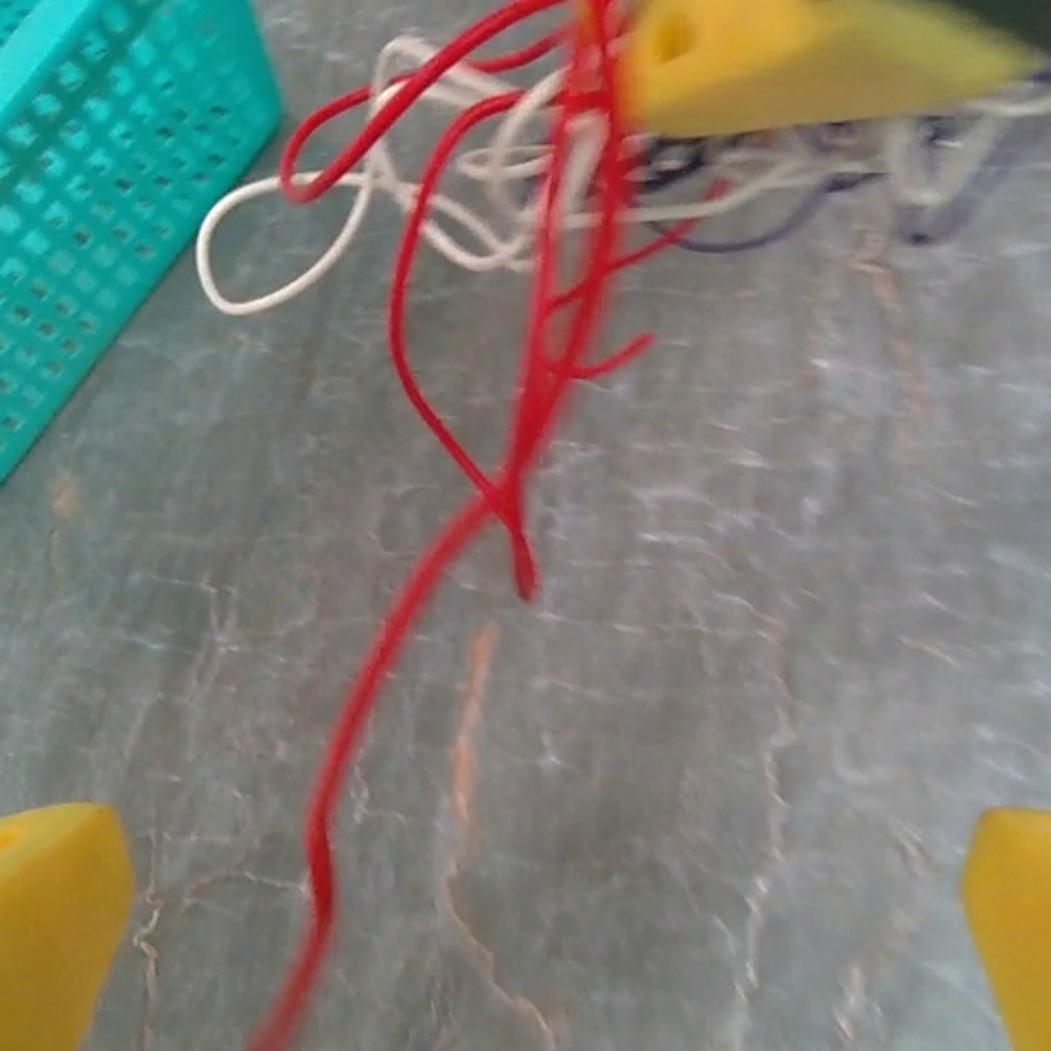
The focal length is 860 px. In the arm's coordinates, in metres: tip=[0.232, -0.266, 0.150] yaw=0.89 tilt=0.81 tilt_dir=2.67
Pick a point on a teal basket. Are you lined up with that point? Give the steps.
Teal basket: pixel (40, 147)
Going straight down, the gripper lands at: (669, 832)
Offset right in the image ≈ -0.154 m
Offset up in the image ≈ 0.183 m
Image right, in the arm's axes = (cos(yaw), sin(yaw)) = (cos(0.89), sin(0.89)) = (0.629, 0.777)
Image up, in the arm's axes = (-sin(yaw), cos(yaw)) = (-0.777, 0.629)
Move = offset right × image right + offset up × image up = -0.154 × (0.629, 0.777) + 0.183 × (-0.777, 0.629) = (-0.239, -0.005) m
Goal = tip + move = (0.232, -0.266) + (-0.239, -0.005) = (-0.007, -0.271) m
Length of the move = √((-0.239)² + (-0.005)²) = 0.239 m
Lined up (within 0.02 m)? 0.239 ≥ 0.02, so no
